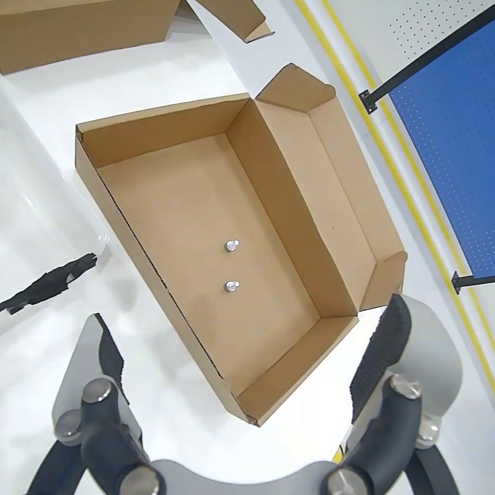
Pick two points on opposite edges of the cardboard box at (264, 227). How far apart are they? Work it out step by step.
Actual size ≈ 33.2 cm
Edge pixels: (188, 102), (336, 344)
Apparent size = √((336 − 188)² + (344 − 102)²) = 284 px
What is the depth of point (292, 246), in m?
0.413
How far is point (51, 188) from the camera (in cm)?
26.8
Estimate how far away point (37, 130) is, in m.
0.273
